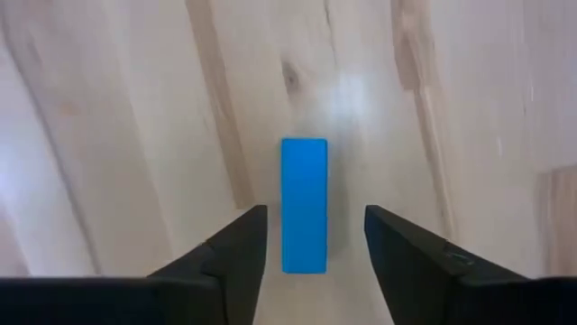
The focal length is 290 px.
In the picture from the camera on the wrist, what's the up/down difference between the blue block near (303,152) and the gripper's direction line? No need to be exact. Estimate: 1 cm up.
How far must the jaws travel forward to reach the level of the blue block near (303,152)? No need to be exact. 5 cm.
